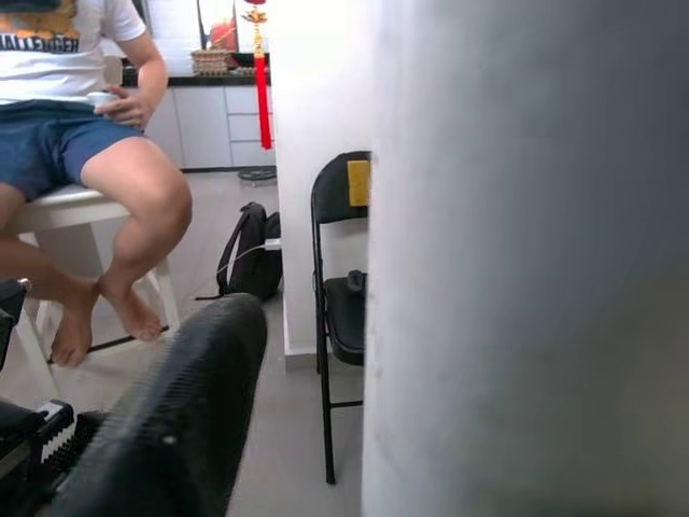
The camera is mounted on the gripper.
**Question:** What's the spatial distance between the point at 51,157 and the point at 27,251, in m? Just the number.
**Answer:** 0.214

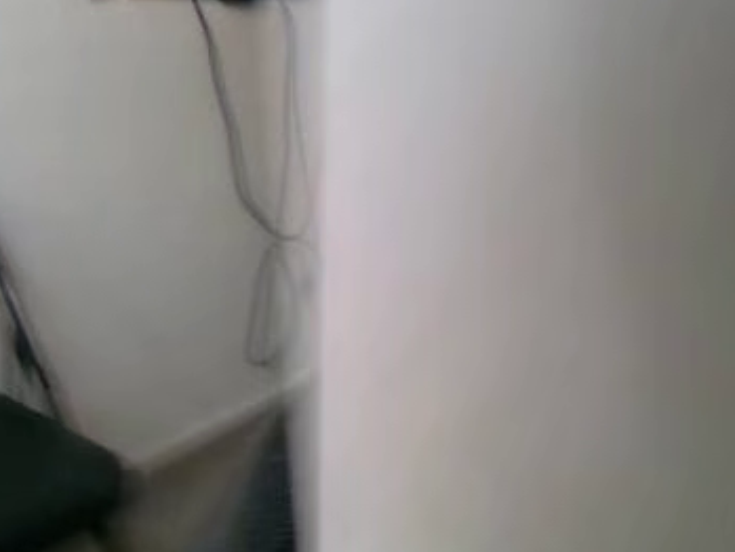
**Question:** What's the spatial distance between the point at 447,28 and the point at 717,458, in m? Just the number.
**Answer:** 0.036

